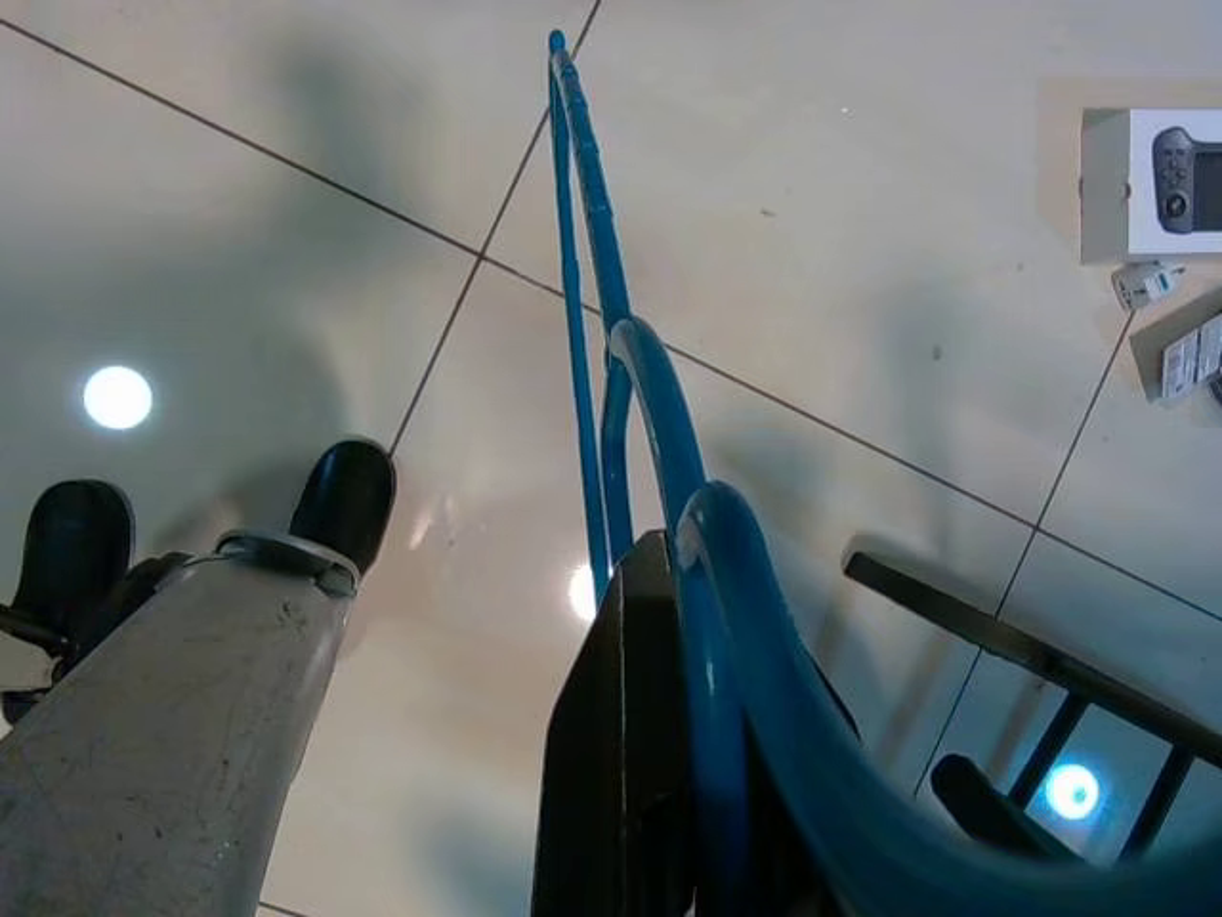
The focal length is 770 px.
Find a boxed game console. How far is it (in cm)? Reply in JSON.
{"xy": [1152, 161], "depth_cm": 68.3}
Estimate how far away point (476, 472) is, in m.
0.66
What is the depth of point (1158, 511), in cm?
78.1
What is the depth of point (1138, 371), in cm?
76.0
